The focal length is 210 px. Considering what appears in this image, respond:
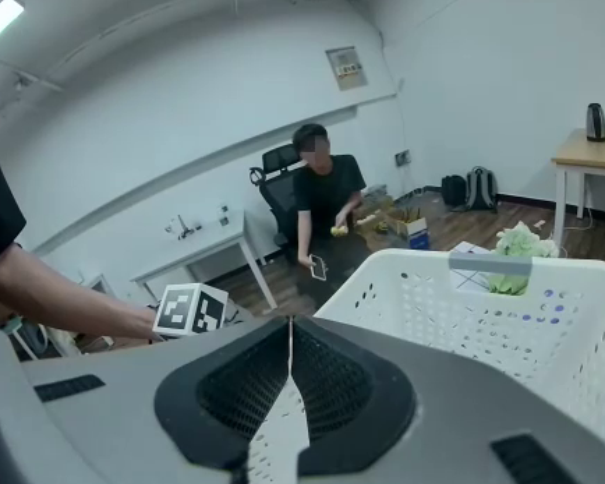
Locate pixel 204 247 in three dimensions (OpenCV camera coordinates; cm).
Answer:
(-72.0, 5.3, 146.6)

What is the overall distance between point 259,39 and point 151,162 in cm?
188.8

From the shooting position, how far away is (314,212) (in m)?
1.30

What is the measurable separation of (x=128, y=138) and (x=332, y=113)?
94.25 inches

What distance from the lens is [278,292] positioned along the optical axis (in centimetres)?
207.0

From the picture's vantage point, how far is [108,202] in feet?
6.14

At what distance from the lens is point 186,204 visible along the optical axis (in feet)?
7.14

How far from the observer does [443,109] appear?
191.8 cm

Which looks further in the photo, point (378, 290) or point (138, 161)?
point (138, 161)

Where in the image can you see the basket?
(513,320)

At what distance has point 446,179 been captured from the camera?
2.16 meters

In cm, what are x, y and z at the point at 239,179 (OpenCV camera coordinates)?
(-71.8, -70.3, 224.7)

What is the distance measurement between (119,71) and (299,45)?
214.9 centimetres

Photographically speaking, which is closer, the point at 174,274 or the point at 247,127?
the point at 247,127

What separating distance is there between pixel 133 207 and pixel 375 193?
2962mm

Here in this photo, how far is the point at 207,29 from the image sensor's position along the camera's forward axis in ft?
5.03

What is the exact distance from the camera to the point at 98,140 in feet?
5.26

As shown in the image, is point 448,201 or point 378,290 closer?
point 378,290
